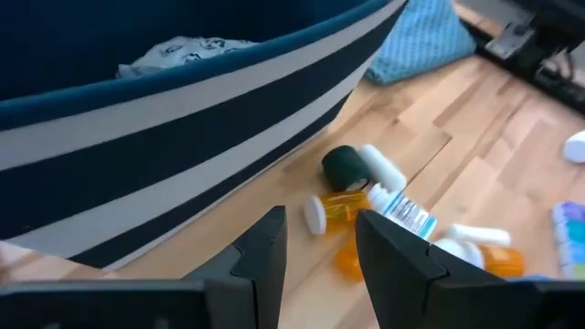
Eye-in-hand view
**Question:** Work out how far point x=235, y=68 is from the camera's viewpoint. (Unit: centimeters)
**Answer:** 14.2 centimeters from the camera.

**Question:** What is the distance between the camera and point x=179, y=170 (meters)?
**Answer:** 0.199 meters.

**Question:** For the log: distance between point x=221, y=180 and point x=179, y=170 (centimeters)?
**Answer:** Roughly 8.5 centimeters in a straight line.

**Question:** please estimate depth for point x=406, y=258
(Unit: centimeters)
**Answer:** Around 6.7 centimeters.

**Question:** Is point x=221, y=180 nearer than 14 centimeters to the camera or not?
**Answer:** No

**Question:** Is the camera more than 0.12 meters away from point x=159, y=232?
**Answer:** Yes

